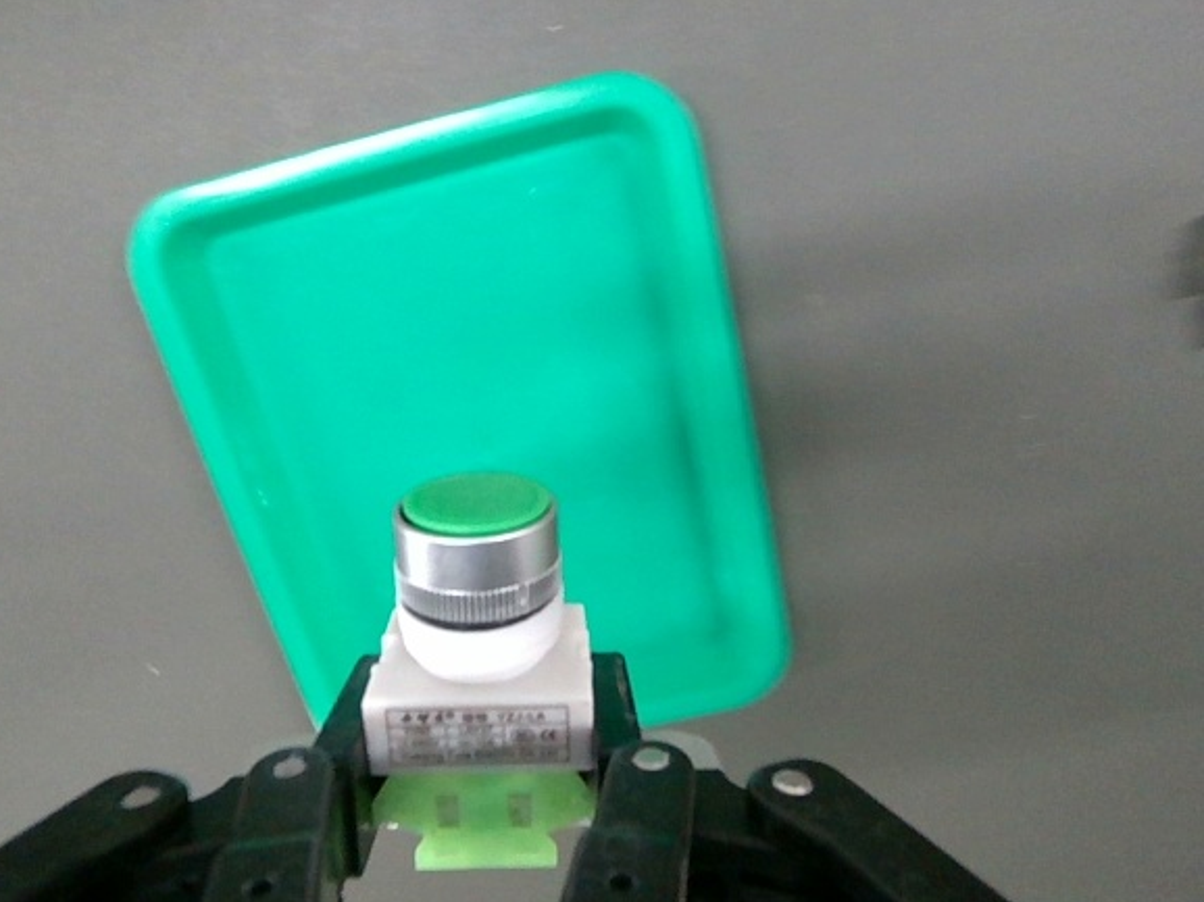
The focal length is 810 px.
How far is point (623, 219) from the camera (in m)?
0.384
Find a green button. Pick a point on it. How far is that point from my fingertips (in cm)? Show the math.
Where the fingertips would meet: at (493, 734), depth ≈ 16.4 cm
Green button: at (469, 503), depth ≈ 14.0 cm
Forward = object depth - fingertip depth = 14.0 - 16.4 = -2.4 cm
Right of the fingertips ≈ -0.2 cm
Down from the fingertips ≈ -5.0 cm
Total distance = sqrt(forward^2 + right^2 + down^2) = sqrt((-2.4)^2 + (-0.2)^2 + (-5.0)^2) = 5.5 cm
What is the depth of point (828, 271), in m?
0.392
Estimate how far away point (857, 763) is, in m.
0.489
